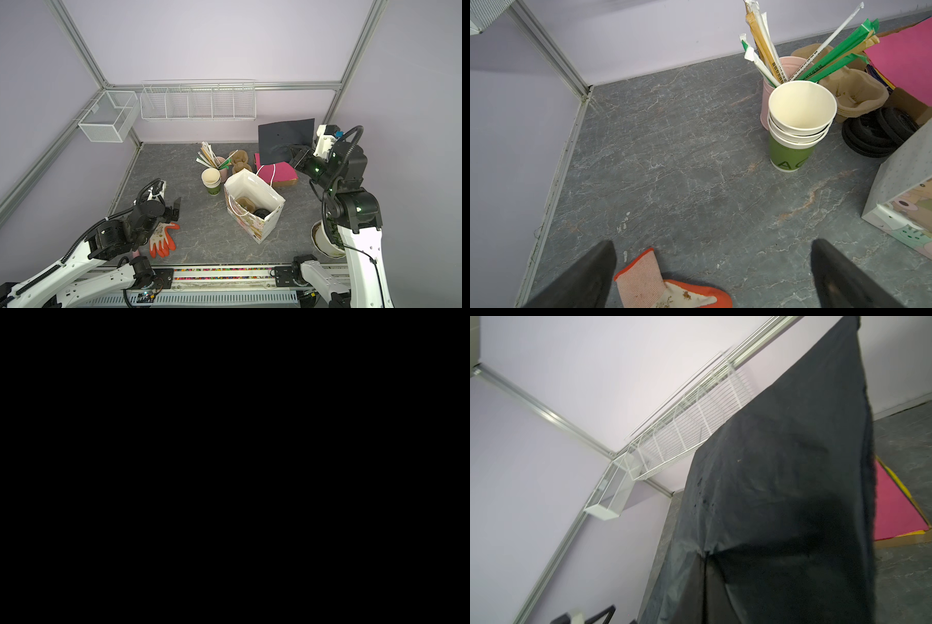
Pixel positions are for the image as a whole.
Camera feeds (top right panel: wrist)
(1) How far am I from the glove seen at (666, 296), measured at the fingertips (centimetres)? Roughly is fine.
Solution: 25 centimetres.
